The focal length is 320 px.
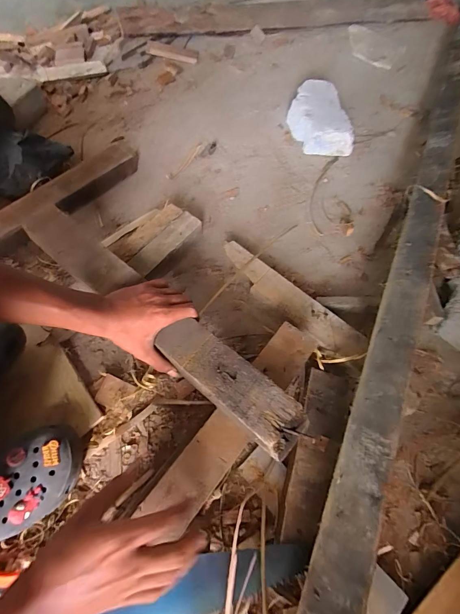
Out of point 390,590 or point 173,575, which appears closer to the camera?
point 173,575

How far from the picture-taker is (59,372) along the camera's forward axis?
1.620 feet

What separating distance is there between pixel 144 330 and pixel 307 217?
0.458m

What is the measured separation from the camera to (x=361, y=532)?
363 millimetres

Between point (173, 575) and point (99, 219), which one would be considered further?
point (99, 219)

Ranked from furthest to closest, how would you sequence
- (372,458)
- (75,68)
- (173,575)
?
(75,68), (372,458), (173,575)

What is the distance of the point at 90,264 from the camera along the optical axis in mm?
484

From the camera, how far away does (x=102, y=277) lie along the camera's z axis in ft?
1.571

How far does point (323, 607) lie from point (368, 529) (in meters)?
0.085

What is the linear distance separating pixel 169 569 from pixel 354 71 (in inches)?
49.00

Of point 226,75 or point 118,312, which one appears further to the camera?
point 226,75

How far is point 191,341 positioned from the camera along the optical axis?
0.439 m

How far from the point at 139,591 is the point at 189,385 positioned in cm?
25.8

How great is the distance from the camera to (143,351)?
1.380 feet

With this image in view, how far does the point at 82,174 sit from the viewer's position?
0.637 metres

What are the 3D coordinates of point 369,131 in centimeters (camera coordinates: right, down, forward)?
(36.2, -46.3, 84.0)

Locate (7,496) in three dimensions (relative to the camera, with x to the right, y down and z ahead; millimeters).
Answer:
(-274, 230, 387)

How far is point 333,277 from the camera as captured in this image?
0.648 meters

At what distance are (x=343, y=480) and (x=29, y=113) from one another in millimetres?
998

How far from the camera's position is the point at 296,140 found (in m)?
0.808

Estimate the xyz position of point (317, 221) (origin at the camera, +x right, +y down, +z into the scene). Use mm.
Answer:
(187, -188, 698)

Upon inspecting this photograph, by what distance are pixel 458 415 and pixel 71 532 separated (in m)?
0.571

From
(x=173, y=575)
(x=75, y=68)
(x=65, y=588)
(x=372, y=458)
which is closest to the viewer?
(x=65, y=588)
